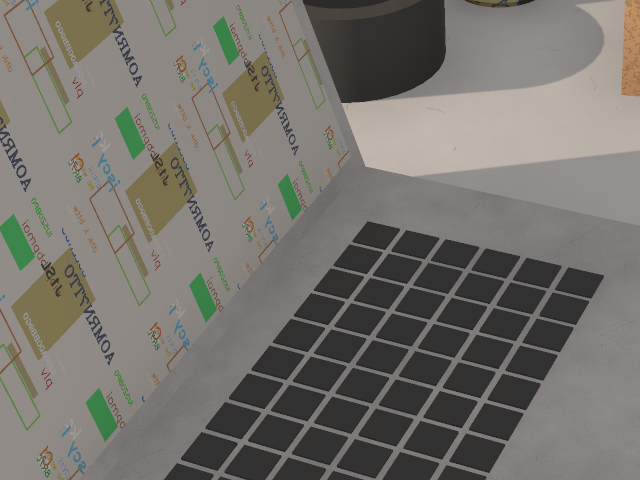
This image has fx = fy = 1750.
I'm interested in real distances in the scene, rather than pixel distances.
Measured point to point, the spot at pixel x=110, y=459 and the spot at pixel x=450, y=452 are 129 millimetres apart.
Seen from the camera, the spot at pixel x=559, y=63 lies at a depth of 914 millimetres.
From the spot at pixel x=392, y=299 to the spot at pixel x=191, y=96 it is 120 millimetres.
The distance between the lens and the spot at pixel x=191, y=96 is 717 millimetres.
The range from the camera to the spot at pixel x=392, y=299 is 739 millimetres.
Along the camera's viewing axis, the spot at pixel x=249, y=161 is 749 millimetres out.
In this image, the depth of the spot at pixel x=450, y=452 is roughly 661 millimetres.
